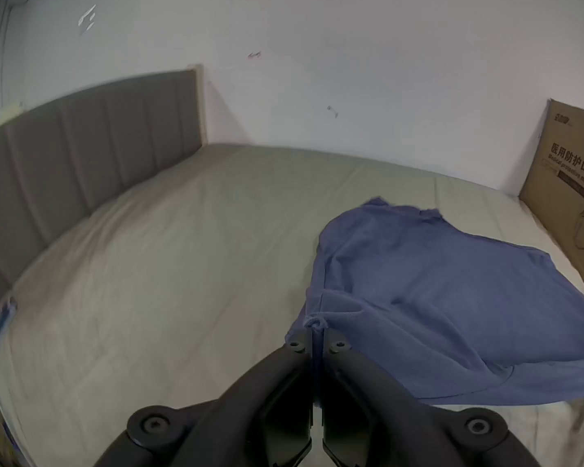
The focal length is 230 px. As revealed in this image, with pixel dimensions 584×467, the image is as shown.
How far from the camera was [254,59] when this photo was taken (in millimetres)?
758

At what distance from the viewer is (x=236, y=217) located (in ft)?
1.622

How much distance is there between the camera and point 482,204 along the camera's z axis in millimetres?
591

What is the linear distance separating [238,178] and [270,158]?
0.212 meters

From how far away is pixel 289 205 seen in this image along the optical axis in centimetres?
53.4

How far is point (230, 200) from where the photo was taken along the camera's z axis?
21.69 inches

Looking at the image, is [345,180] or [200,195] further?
[345,180]

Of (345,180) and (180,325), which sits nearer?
(180,325)

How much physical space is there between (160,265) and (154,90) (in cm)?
65.3

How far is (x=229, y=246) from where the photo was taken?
1.359ft

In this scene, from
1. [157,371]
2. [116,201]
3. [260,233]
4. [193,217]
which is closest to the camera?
[157,371]

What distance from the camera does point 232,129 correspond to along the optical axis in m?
0.976

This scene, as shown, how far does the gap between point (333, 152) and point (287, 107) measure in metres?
0.267

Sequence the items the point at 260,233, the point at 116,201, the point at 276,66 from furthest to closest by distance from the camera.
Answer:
the point at 276,66, the point at 116,201, the point at 260,233

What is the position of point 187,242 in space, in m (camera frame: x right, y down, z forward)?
(-0.202, 0.018, 0.422)

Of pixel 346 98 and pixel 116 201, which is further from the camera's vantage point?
pixel 346 98

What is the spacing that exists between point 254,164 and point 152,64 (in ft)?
2.914

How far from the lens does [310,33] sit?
0.642 m

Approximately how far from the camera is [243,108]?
89.9 centimetres

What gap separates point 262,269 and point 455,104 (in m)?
0.883

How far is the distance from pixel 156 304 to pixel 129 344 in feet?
0.252

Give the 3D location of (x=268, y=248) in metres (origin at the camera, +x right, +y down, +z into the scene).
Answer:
(-0.042, 0.027, 0.413)

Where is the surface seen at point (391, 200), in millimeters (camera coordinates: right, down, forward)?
(264, -90, 572)
